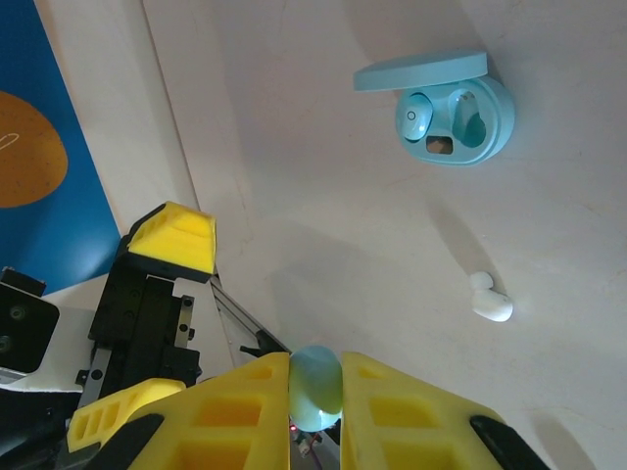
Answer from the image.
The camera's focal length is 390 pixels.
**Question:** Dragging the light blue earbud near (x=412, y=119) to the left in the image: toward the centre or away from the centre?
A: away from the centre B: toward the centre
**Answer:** B

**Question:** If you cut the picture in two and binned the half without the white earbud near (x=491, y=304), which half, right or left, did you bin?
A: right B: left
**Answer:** B

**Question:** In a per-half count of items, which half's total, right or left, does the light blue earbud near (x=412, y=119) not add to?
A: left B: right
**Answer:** A

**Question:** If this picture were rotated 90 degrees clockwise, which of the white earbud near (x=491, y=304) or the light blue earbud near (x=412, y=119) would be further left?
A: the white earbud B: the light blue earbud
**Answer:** A

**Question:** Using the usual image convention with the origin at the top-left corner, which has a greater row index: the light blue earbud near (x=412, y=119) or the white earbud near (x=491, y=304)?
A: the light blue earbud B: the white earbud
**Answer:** B

